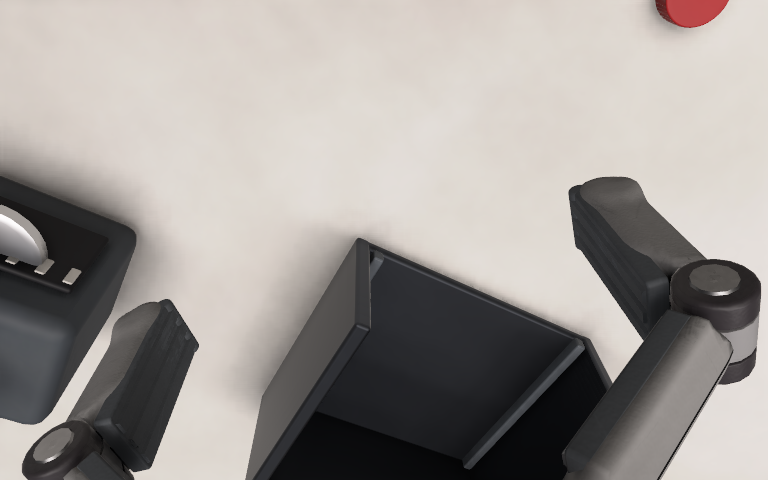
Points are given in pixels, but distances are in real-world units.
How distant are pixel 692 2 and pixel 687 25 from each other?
0.045ft

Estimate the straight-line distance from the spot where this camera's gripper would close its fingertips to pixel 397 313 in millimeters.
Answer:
361

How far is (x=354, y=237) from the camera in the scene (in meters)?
0.455

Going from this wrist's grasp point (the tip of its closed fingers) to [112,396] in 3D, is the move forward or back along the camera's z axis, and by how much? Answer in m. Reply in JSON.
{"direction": "back", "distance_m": 0.024}

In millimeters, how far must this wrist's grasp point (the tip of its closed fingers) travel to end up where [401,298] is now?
351

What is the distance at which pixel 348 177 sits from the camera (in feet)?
1.400

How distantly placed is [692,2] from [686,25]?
14 millimetres

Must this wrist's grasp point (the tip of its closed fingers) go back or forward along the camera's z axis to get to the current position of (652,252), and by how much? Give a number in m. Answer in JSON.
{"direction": "back", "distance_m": 0.036}

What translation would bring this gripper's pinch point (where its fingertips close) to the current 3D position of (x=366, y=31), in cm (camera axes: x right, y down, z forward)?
(-0.9, -14.5, 24.2)

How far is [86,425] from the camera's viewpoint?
99 mm

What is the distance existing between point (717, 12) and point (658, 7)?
0.035m

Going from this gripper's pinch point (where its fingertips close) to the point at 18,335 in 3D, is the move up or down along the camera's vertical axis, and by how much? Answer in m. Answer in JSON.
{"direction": "down", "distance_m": 0.050}

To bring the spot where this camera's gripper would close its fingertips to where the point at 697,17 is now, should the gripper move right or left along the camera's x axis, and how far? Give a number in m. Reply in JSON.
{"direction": "right", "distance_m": 0.204}

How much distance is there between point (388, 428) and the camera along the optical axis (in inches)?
22.15

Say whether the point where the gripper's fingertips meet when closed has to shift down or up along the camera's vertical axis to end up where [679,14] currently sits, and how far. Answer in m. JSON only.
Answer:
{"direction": "up", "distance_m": 0.150}

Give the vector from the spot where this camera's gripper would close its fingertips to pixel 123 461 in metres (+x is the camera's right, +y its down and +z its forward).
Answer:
(-0.048, 0.036, -0.021)

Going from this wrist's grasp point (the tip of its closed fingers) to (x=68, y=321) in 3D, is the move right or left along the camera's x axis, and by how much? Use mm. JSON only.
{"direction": "left", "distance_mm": 189}

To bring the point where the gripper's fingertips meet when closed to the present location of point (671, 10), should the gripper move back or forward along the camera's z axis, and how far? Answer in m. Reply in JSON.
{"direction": "forward", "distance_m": 0.226}

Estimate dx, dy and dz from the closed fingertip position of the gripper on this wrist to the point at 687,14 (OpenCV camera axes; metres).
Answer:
(0.197, -0.151, 0.228)

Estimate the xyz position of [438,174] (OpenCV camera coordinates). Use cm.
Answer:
(4.2, -5.0, 42.8)
